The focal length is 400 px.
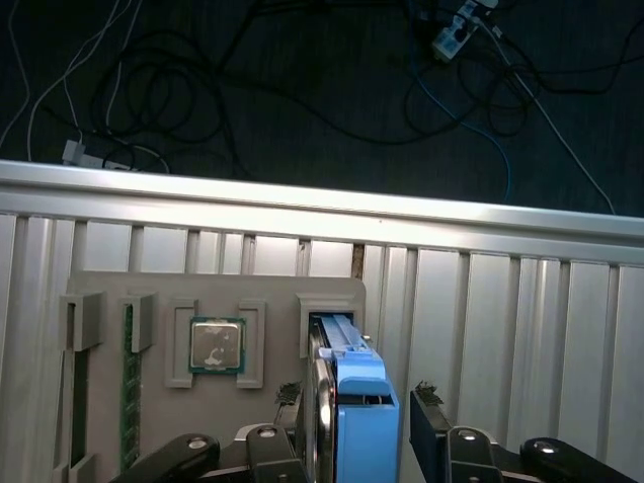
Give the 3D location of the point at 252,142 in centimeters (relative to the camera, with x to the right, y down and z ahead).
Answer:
(-18.6, -26.5, 107.7)

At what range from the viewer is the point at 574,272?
0.986 ft

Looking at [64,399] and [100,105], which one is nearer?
[64,399]

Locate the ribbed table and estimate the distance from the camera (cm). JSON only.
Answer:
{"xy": [526, 333], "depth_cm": 29.7}

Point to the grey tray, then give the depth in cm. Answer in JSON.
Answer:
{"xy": [109, 288], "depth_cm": 27.0}

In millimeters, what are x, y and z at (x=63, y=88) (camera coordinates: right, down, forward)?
(-692, -409, 1066)

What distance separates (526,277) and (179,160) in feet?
3.178

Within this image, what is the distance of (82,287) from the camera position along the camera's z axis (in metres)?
0.267

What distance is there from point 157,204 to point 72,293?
8.1cm

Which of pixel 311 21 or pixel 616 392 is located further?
pixel 311 21

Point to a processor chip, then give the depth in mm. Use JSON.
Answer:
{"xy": [219, 346], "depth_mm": 263}

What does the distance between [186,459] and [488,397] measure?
0.861 ft

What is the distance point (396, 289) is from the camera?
29.2 cm

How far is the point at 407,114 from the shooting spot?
3.628 ft

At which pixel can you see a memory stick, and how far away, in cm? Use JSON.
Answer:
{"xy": [129, 385], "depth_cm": 25.3}

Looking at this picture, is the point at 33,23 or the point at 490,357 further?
the point at 33,23

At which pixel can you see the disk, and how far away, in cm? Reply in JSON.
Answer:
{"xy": [353, 364], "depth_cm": 13.7}

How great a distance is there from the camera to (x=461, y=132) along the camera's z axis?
111.8cm

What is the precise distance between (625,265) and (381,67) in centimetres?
94.0

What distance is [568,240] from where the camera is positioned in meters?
0.301

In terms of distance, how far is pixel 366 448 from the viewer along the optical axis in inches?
5.14

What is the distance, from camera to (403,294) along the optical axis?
0.292 m
